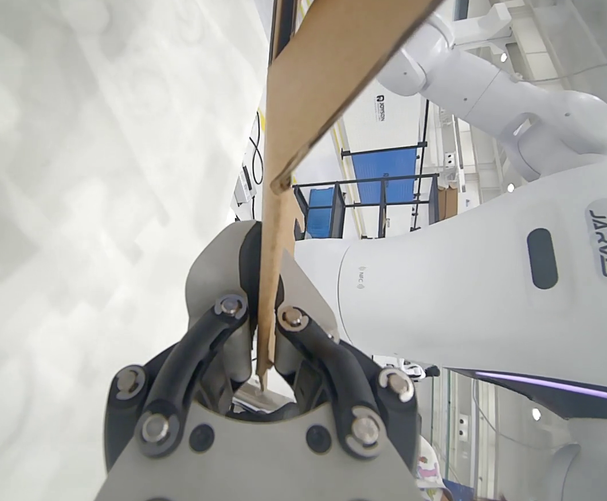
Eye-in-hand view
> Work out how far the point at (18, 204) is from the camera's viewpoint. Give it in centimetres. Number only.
16.0
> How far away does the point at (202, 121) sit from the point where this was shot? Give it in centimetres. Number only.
36.4
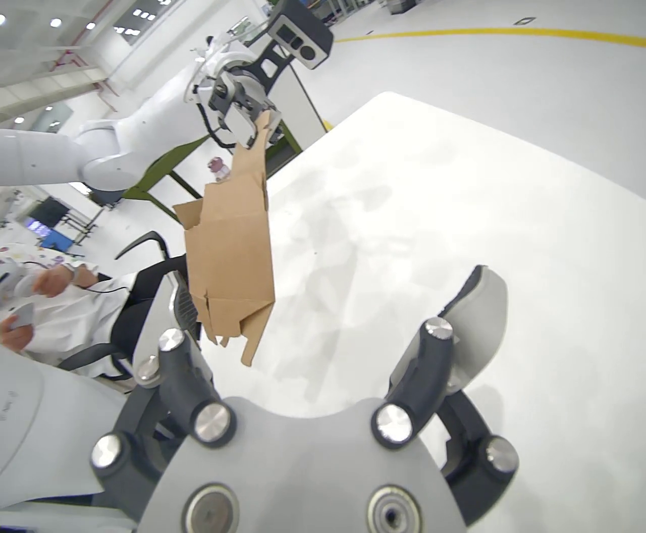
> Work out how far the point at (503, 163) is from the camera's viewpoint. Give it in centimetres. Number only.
29.7
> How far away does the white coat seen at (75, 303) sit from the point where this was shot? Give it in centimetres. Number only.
71.6
